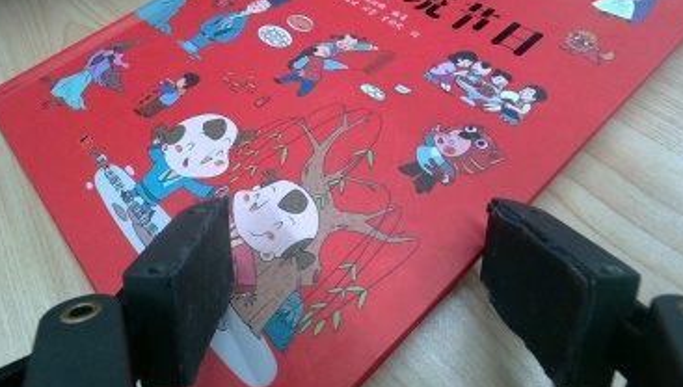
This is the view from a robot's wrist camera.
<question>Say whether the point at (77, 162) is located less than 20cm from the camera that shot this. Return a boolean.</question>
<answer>true</answer>
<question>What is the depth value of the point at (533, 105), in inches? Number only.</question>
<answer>4.8</answer>
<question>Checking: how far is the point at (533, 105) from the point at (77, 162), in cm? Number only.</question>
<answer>14.3</answer>
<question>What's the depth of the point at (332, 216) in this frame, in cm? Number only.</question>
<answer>10.2</answer>
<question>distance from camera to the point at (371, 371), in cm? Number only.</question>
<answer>8.3</answer>
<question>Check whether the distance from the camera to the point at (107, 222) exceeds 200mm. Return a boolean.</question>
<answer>false</answer>
